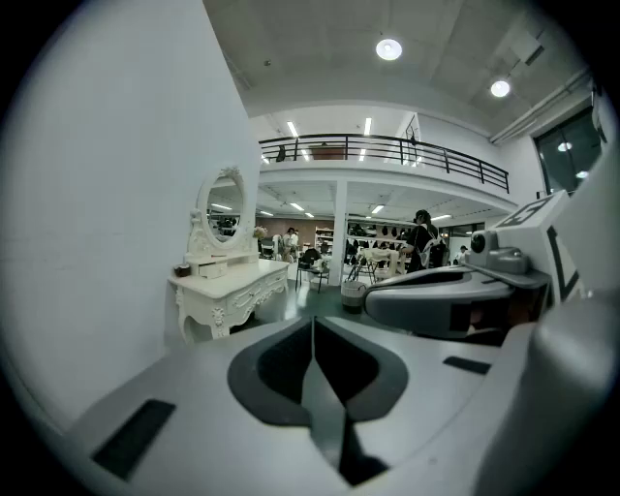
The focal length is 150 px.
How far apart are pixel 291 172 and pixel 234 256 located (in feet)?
9.514

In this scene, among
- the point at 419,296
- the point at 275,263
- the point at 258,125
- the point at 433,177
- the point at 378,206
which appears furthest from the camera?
the point at 378,206

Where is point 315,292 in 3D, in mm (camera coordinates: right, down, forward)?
(116, 865, 2779)

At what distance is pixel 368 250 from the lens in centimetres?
239.8

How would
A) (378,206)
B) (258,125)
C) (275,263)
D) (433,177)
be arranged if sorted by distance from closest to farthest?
(275,263)
(433,177)
(258,125)
(378,206)

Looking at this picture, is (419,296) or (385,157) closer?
(419,296)

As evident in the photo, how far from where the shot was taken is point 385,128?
320.2 cm

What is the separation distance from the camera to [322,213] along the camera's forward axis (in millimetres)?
5389

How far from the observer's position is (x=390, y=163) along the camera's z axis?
2.758m

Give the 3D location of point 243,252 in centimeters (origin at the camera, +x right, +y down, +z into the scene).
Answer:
(-64.9, 4.3, 136.7)

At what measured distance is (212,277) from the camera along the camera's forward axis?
76.7cm

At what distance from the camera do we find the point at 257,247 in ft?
5.058

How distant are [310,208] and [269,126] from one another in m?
3.092

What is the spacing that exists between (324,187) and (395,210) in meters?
2.808

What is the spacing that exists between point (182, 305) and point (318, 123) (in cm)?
489.5

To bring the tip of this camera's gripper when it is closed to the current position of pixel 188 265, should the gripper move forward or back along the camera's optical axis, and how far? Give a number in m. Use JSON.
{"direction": "forward", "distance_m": 0.634}

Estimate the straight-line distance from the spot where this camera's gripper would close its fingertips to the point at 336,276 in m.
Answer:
3.258

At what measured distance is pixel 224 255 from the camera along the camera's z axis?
1.076 meters

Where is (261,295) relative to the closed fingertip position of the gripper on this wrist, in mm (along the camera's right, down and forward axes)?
(-364, 301, 907)

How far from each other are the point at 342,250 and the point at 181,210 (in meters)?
2.930

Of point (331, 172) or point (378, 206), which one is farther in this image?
point (378, 206)

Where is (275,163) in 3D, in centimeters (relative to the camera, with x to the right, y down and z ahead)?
(-85.2, -214.5, 333.2)

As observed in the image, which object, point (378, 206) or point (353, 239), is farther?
point (378, 206)

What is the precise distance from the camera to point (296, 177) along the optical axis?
10.803 ft

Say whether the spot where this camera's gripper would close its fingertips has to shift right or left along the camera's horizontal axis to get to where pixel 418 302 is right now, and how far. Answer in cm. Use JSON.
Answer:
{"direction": "right", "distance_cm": 5.5}

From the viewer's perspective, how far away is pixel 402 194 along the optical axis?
3.370m

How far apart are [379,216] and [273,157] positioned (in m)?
4.251
